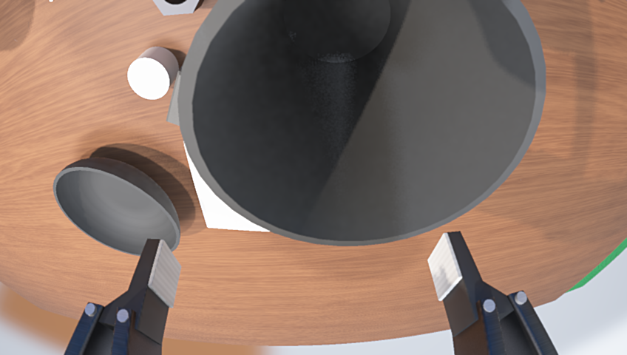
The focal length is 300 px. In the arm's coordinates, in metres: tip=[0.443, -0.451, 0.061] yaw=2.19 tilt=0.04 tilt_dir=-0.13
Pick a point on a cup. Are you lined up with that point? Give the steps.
Cup: at (360, 112)
Going straight down, the gripper lands at: (305, 117)
Offset right in the picture ≈ 0.023 m
Offset up in the picture ≈ 0.034 m
Picture right, in the arm's axes = (cos(yaw), sin(yaw)) = (cos(2.19), sin(2.19)) = (-0.580, 0.814)
Picture up, in the arm's axes = (-sin(yaw), cos(yaw)) = (-0.814, -0.580)
Move = offset right * picture right + offset up * picture up = 0.023 * (-0.580, 0.814) + 0.034 * (-0.814, -0.580) = (-0.041, -0.001) m
Target = tip + move = (0.443, -0.451) + (-0.041, -0.001) = (0.402, -0.452) m
Distance to move = sqrt((-0.041)^2 + (-0.001)^2) = 0.041 m
Lined up (within 0.02 m)? 0.041 >= 0.02, so no
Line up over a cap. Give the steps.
Cap: at (153, 72)
Going straight down, the gripper lands at: (305, 117)
Offset right in the picture ≈ -0.077 m
Offset up in the picture ≈ 0.043 m
Picture right, in the arm's axes = (cos(yaw), sin(yaw)) = (cos(2.19), sin(2.19)) = (-0.580, 0.814)
Picture up, in the arm's axes = (-sin(yaw), cos(yaw)) = (-0.814, -0.580)
Move = offset right * picture right + offset up * picture up = -0.077 * (-0.580, 0.814) + 0.043 * (-0.814, -0.580) = (0.010, -0.088) m
Target = tip + move = (0.443, -0.451) + (0.010, -0.088) = (0.453, -0.539) m
Distance to move = sqrt(0.010^2 + (-0.088)^2) = 0.089 m
Lined up to begin with (within 0.02 m)? 0.089 >= 0.02, so no
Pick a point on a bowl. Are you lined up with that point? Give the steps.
Bowl: at (116, 205)
Going straight down, the gripper lands at: (305, 117)
Offset right in the picture ≈ -0.171 m
Offset up in the picture ≈ -0.082 m
Picture right, in the arm's axes = (cos(yaw), sin(yaw)) = (cos(2.19), sin(2.19)) = (-0.580, 0.814)
Picture up, in the arm's axes = (-sin(yaw), cos(yaw)) = (-0.814, -0.580)
Move = offset right * picture right + offset up * picture up = -0.171 * (-0.580, 0.814) + (-0.082) * (-0.814, -0.580) = (0.166, -0.092) m
Target = tip + move = (0.443, -0.451) + (0.166, -0.092) = (0.609, -0.543) m
Distance to move = sqrt(0.166^2 + (-0.092)^2) = 0.190 m
Lined up (within 0.02 m)? 0.190 >= 0.02, so no
